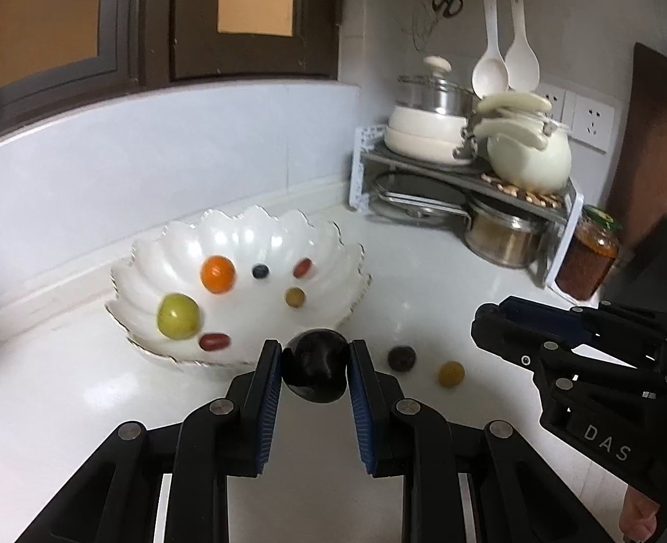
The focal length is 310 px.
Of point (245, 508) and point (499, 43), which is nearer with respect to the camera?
point (245, 508)

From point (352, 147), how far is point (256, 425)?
622mm

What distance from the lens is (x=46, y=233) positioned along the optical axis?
0.877 feet

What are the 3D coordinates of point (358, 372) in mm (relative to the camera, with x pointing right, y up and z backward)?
(8, -32, -97)

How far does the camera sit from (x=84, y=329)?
0.293 m

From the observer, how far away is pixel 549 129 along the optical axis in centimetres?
35.2

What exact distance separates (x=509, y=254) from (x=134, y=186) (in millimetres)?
580

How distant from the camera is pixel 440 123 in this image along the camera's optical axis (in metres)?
0.445

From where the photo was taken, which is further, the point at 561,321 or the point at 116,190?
the point at 116,190

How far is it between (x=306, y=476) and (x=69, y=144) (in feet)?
1.416

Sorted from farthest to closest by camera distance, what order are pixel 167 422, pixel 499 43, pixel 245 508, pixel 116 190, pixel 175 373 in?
1. pixel 499 43
2. pixel 116 190
3. pixel 175 373
4. pixel 167 422
5. pixel 245 508

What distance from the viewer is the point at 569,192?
1.307 feet

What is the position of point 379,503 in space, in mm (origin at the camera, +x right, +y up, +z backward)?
(38, -175, -187)

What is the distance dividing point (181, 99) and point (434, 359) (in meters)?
0.448

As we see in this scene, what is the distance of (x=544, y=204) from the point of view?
1.283ft

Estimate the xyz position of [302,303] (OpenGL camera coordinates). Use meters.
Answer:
(-0.035, -0.036, -0.355)

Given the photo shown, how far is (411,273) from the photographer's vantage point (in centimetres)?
44.8

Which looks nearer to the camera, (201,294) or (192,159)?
(201,294)

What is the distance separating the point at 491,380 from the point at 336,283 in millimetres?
208

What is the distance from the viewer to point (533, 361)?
11.4 cm

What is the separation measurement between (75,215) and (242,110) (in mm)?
284

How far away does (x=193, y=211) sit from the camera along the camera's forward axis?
0.430m

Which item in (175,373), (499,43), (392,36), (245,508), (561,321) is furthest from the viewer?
(392,36)
